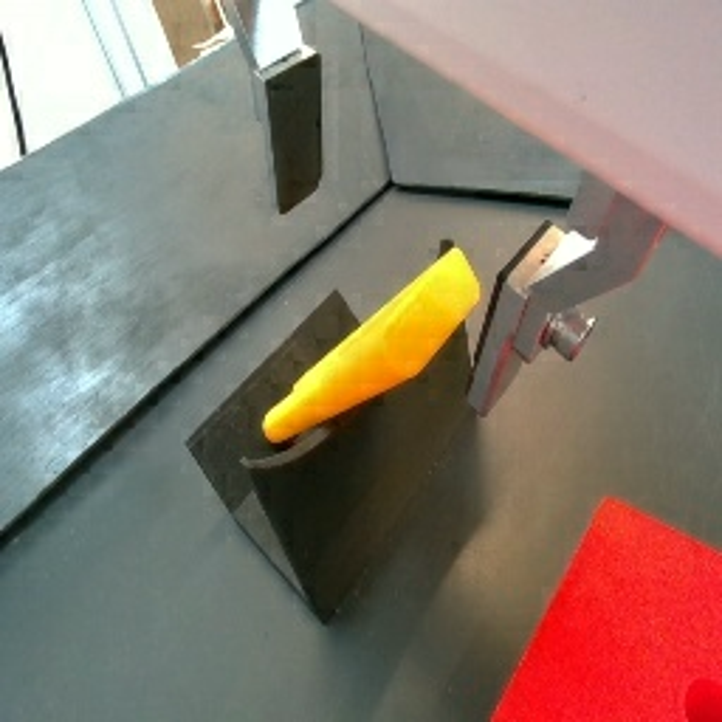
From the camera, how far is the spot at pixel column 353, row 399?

15 centimetres.

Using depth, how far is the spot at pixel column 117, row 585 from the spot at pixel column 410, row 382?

19 centimetres.

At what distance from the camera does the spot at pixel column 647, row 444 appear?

19 centimetres.

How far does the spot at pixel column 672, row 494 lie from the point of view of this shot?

18 centimetres.

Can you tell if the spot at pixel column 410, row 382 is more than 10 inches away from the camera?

No.

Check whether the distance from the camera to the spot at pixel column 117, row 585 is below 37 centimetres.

Yes.

